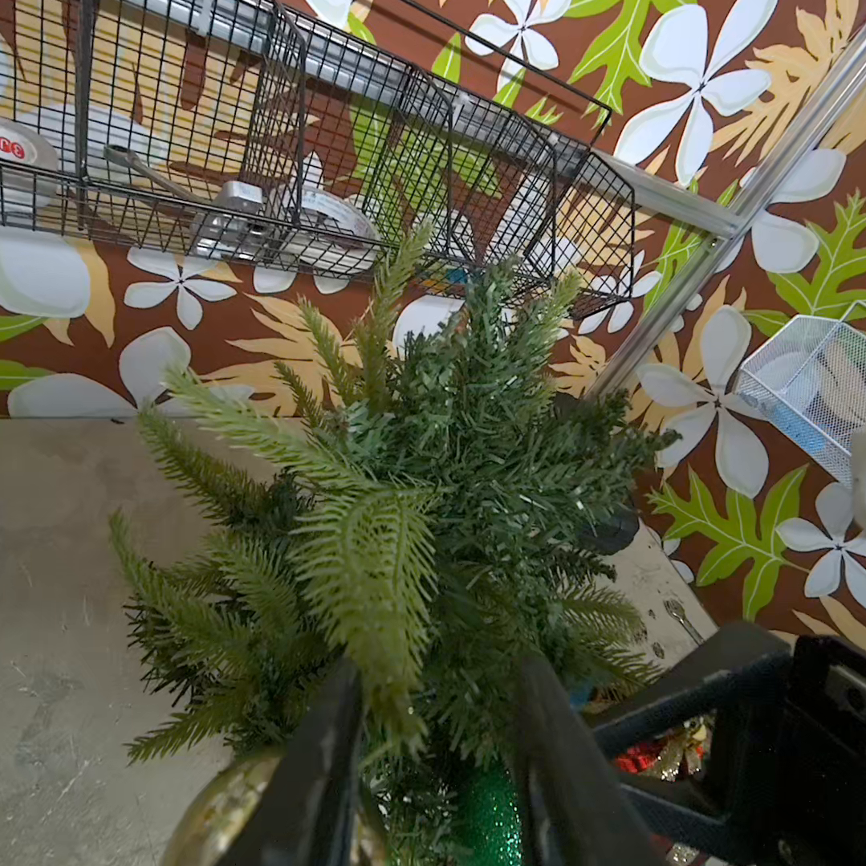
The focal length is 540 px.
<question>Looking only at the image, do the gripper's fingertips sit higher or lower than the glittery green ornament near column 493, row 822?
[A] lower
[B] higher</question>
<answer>B</answer>
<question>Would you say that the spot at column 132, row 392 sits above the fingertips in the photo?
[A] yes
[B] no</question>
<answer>A</answer>
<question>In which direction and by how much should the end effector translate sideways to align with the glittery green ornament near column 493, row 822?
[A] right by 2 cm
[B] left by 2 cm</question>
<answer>A</answer>
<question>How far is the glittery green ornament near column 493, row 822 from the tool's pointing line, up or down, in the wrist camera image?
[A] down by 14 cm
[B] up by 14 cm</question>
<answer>A</answer>
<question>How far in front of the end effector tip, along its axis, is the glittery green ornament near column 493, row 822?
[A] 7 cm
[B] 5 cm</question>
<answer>B</answer>
